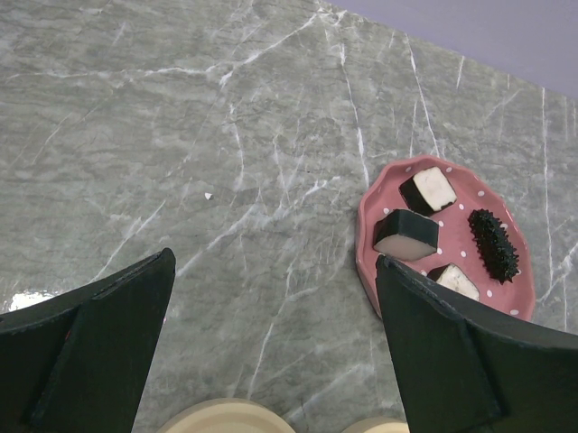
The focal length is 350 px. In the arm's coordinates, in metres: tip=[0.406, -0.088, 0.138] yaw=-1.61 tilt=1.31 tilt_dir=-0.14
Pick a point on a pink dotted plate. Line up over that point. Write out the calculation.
Pink dotted plate: at (512, 298)
Going straight down, the gripper lands at: (219, 306)
Error right in the image ≈ 0.277 m
Error up in the image ≈ 0.026 m
Image right, in the arm's axes = (cos(yaw), sin(yaw)) = (cos(-1.61), sin(-1.61)) = (-0.039, -0.999)
Image up, in the arm's axes = (-sin(yaw), cos(yaw)) = (0.999, -0.039)
Move = error right * image right + error up * image up = 0.277 * (-0.039, -0.999) + 0.026 * (0.999, -0.039) = (0.015, -0.278) m
Target = tip + move = (0.406, -0.088) + (0.015, -0.278) = (0.421, -0.366) m
Length of the move = sqrt(0.015^2 + (-0.278)^2) = 0.278 m
Lined up to begin with (within 0.02 m)? 0.278 >= 0.02, so no
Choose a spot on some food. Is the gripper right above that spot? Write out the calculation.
Food: at (406, 234)
Going straight down, the gripper lands at: (219, 306)
Error right in the image ≈ 0.129 m
Error up in the image ≈ 0.056 m
Image right, in the arm's axes = (cos(yaw), sin(yaw)) = (cos(-1.61), sin(-1.61)) = (-0.039, -0.999)
Image up, in the arm's axes = (-sin(yaw), cos(yaw)) = (0.999, -0.039)
Move = error right * image right + error up * image up = 0.129 * (-0.039, -0.999) + 0.056 * (0.999, -0.039) = (0.051, -0.131) m
Target = tip + move = (0.406, -0.088) + (0.051, -0.131) = (0.457, -0.219) m
Length of the move = sqrt(0.051^2 + (-0.131)^2) = 0.141 m
Lined up (within 0.02 m)? 0.141 >= 0.02, so no
